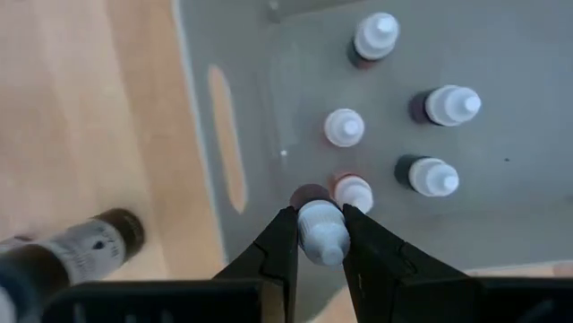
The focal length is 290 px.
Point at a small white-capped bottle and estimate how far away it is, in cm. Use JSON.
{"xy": [345, 122], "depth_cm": 14.6}
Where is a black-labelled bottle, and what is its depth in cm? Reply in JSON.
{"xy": [66, 260], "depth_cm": 13.0}
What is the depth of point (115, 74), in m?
0.179
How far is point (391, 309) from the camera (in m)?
0.061
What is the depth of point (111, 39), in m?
0.176
